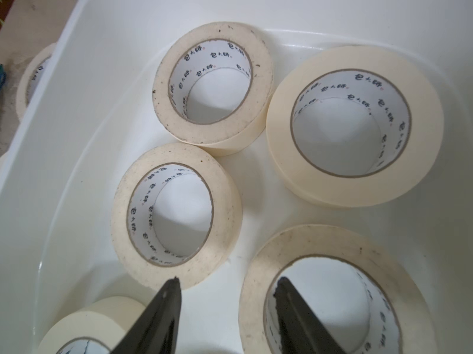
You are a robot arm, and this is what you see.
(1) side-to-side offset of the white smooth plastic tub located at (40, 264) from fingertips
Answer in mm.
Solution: Left 163 mm.
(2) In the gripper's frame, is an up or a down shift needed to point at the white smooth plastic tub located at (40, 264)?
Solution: Down.
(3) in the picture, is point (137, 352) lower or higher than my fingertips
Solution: Lower.
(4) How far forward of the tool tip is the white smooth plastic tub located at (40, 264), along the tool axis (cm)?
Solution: About 6.0 cm.
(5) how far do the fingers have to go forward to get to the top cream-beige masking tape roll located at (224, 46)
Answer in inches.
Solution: About 6.2 in.
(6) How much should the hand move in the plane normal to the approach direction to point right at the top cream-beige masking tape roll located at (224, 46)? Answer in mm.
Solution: Left 3 mm; up 107 mm.
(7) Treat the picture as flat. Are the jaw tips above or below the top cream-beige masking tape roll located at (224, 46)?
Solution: Below.
